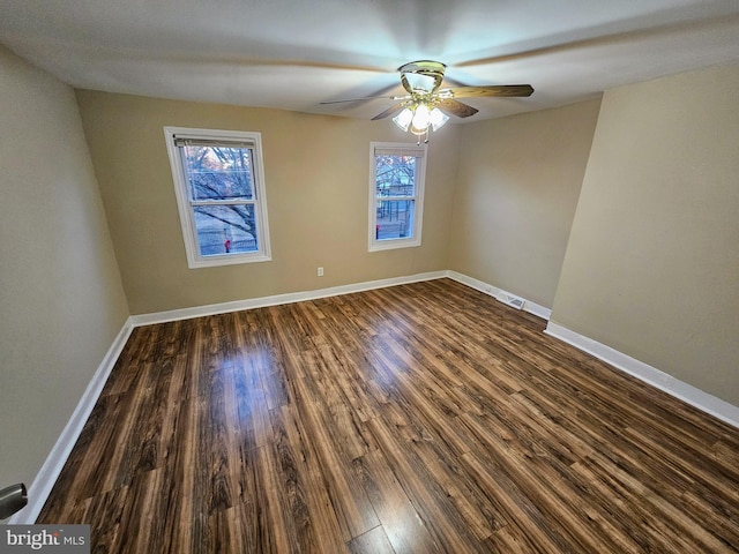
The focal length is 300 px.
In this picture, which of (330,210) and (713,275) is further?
(330,210)

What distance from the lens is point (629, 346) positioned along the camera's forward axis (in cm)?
258

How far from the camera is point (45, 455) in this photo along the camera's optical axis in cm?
158

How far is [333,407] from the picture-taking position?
7.04 feet

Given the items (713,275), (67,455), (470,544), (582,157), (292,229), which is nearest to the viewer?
(470,544)

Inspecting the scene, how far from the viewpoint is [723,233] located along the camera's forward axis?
2020mm

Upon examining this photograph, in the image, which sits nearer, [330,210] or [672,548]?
[672,548]

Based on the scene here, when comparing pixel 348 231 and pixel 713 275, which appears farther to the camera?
pixel 348 231

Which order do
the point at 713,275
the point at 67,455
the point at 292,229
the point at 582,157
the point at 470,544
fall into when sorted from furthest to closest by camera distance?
the point at 292,229
the point at 582,157
the point at 713,275
the point at 67,455
the point at 470,544

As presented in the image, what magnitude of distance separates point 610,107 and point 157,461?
4104 mm

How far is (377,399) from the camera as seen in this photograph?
87.8 inches

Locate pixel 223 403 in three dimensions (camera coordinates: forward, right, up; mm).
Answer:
(2174, -1060, -917)

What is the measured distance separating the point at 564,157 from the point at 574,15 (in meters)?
2.12

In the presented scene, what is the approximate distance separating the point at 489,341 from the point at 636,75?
2.37 meters

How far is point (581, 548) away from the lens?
1349 mm

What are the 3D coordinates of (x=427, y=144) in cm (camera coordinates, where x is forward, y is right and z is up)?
(419, 82, 185)

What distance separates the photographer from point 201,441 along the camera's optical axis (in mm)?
1856

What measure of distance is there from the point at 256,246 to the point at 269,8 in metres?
2.64

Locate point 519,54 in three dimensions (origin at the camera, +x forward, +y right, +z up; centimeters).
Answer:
(172, 86, 127)

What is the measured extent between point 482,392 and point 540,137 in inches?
109

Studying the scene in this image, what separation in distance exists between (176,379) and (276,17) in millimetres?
2539

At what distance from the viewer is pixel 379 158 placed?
3994 millimetres

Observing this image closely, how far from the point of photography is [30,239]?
5.54 feet
